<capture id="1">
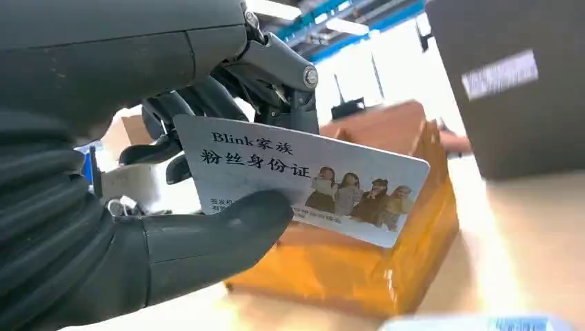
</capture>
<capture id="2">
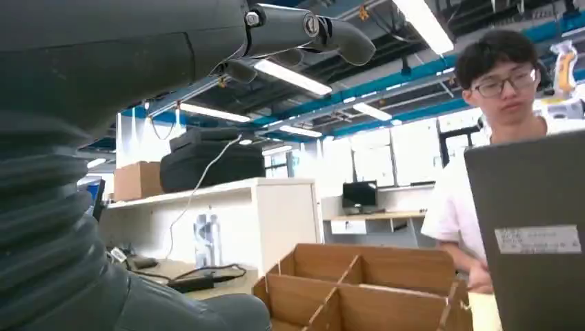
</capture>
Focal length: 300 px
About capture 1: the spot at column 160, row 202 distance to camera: 138 cm
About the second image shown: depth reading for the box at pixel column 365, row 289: 29 cm
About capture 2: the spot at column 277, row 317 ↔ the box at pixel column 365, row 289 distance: 12 cm
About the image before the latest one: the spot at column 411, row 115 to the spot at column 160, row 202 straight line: 131 cm
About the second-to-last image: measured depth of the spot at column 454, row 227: 30 cm
